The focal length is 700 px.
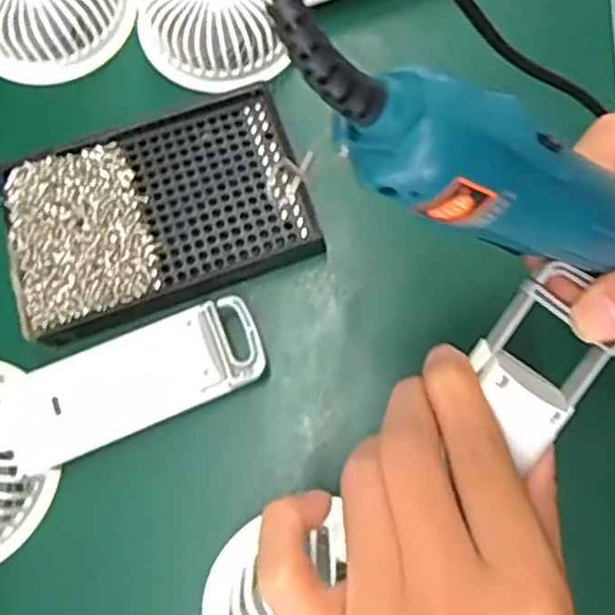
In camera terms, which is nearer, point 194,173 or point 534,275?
point 534,275

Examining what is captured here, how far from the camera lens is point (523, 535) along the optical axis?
211mm

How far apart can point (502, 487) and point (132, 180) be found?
22.5cm

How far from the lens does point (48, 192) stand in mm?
338

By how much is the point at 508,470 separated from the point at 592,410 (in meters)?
0.127

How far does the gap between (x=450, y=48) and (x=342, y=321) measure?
6.75 inches

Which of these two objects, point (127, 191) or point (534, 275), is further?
point (127, 191)

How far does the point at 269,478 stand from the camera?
0.333 meters

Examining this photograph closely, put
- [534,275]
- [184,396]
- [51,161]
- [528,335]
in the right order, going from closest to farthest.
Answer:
1. [534,275]
2. [528,335]
3. [184,396]
4. [51,161]

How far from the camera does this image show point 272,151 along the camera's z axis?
1.132 ft

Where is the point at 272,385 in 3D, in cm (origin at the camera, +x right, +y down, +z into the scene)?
(-1.6, 3.5, 33.8)

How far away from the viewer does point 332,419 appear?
33.1 cm

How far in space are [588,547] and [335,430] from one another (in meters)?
0.123

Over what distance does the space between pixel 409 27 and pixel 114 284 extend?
20.8cm

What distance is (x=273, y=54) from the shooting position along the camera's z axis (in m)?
0.357

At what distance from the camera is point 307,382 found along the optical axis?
0.336 meters

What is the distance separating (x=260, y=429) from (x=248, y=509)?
3.4 centimetres

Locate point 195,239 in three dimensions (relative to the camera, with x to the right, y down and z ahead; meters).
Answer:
(-0.053, -0.034, 0.338)

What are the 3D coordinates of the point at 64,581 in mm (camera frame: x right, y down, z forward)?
(-103, 116, 332)

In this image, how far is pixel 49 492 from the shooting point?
1.073ft

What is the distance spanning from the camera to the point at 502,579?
0.207 metres

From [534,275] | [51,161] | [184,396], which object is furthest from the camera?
[51,161]
